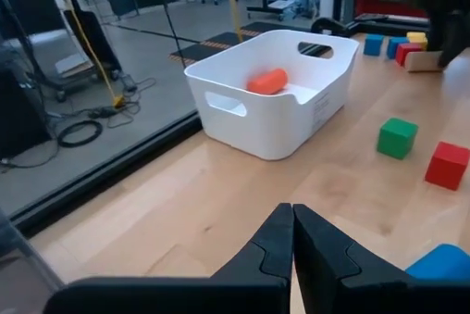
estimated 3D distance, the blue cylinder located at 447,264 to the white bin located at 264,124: 19.2 cm.
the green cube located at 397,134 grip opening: 3.6 cm.
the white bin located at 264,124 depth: 29.9 cm.
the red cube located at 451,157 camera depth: 27.1 cm.
